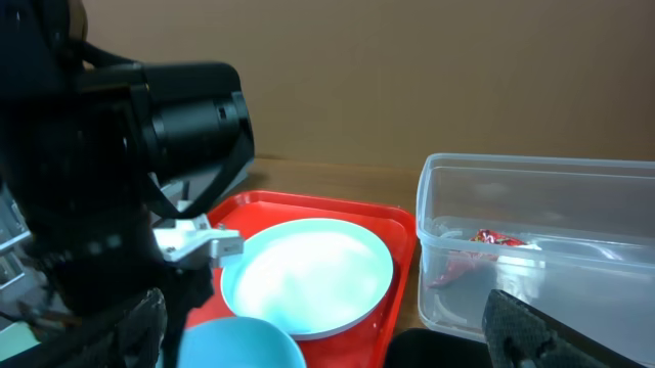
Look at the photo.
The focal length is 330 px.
What's the camera's distance to the spot at pixel [305, 111]? Report lengths in mm.
Answer:
648 millimeters
What's the camera's distance to the spot at pixel [540, 96]? Report lengths in mm.
Answer:
498 millimeters
What's the camera's distance to the spot at pixel [174, 316]? Report lengths in mm.
Answer:
193 millimeters
What's the camera's distance to the spot at pixel [193, 90]? Report lengths in mm.
Answer:
171 millimeters
What's the camera's distance to the spot at pixel [619, 339]? Report lengths in mm.
Answer:
236 millimeters
